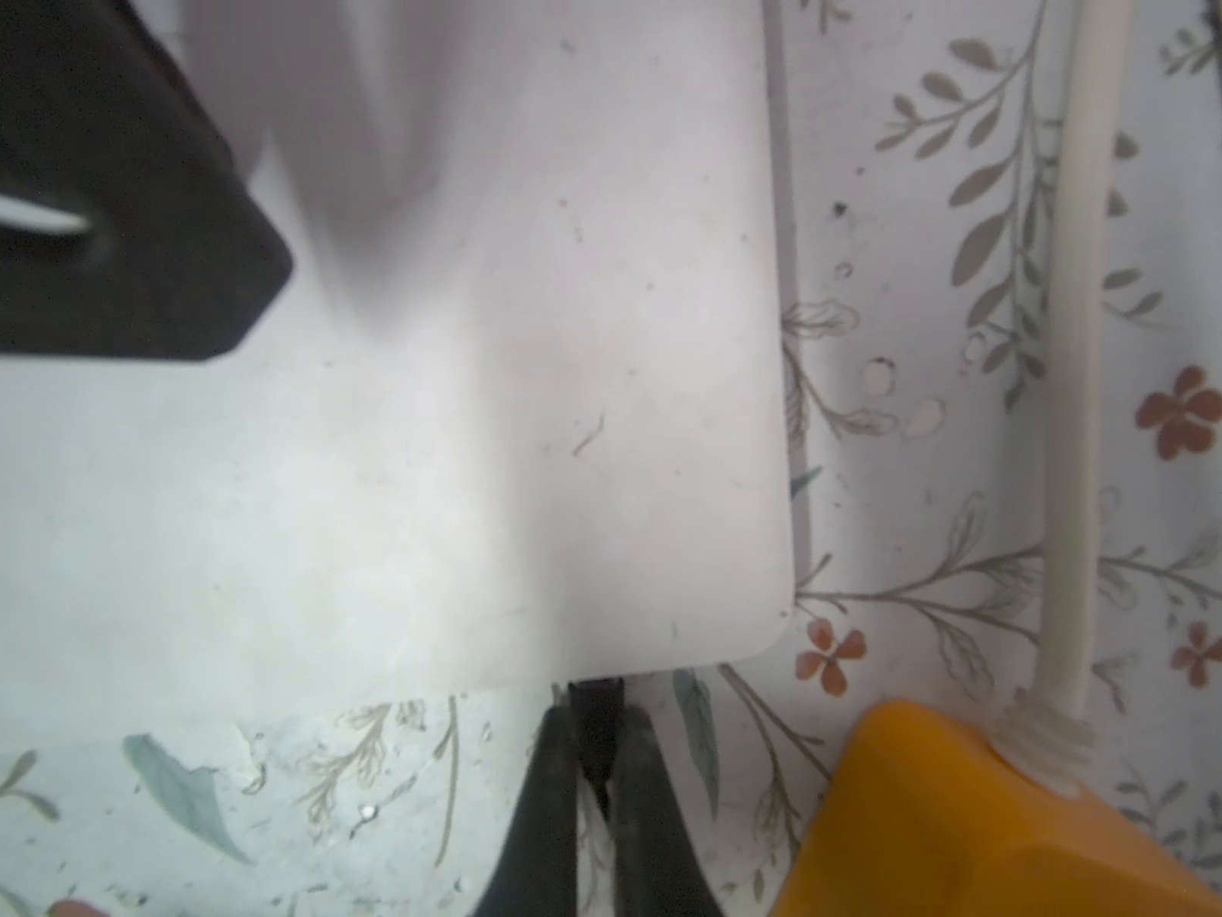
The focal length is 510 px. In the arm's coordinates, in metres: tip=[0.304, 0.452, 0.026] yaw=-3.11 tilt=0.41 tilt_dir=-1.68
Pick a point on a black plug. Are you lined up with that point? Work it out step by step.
Black plug: pixel (596, 689)
Where the gripper would land: (597, 731)
Error right in the image ≈ -0.001 m
Error up in the image ≈ 0.008 m
Image right, in the arm's axes = (cos(yaw), sin(yaw)) = (cos(-3.11), sin(-3.11)) = (-1.000, -0.032)
Image up, in the arm's axes = (-sin(yaw), cos(yaw)) = (0.032, -1.000)
Move = error right × image right + error up × image up = -0.001 × (-1.000, -0.032) + 0.008 × (0.032, -1.000) = (0.001, -0.008) m
Goal = tip + move = (0.304, 0.452) + (0.001, -0.008) = (0.305, 0.444) m
Distance to move = √(0.001² + (-0.008)²) = 0.008 m
Lined up (within 0.02 m)? 0.008 < 0.02, so yes
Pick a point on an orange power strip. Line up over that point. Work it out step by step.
Orange power strip: pixel (940, 819)
Where the gripper would land: (597, 731)
Error right in the image ≈ 0.052 m
Error up in the image ≈ -0.002 m
Image right, in the arm's axes = (cos(yaw), sin(yaw)) = (cos(-3.11), sin(-3.11)) = (-1.000, -0.032)
Image up, in the arm's axes = (-sin(yaw), cos(yaw)) = (0.032, -1.000)
Move = error right × image right + error up × image up = 0.052 × (-1.000, -0.032) + (-0.002) × (0.032, -1.000) = (-0.052, 0.000) m
Goal = tip + move = (0.304, 0.452) + (-0.052, 0.000) = (0.252, 0.452) m
Distance to move = √((-0.052)² + 0.000²) = 0.052 m
Lined up already (within 0.02 m)? 0.052 ≥ 0.02, so no
